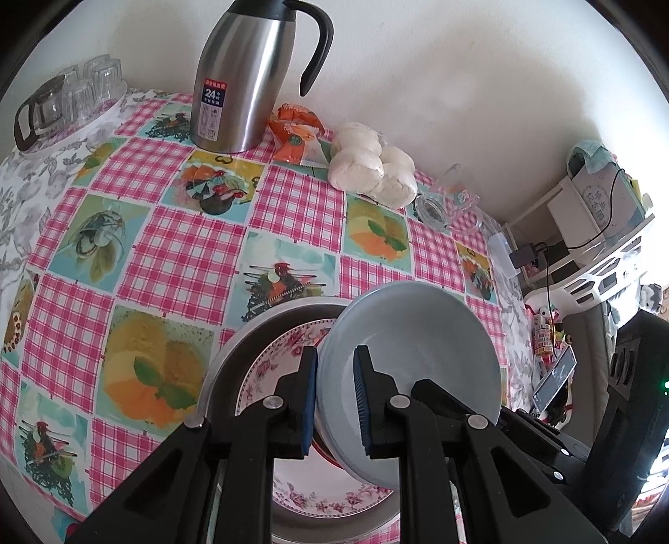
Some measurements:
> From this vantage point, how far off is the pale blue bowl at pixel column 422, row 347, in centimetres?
15.6 cm
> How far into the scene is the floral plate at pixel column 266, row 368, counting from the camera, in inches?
7.6 in
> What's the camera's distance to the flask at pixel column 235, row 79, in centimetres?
21.9 cm
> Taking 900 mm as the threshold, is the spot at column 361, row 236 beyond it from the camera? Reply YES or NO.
NO
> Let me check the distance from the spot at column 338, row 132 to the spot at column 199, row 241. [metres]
0.282 m
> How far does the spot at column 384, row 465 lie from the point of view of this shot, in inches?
4.1 in
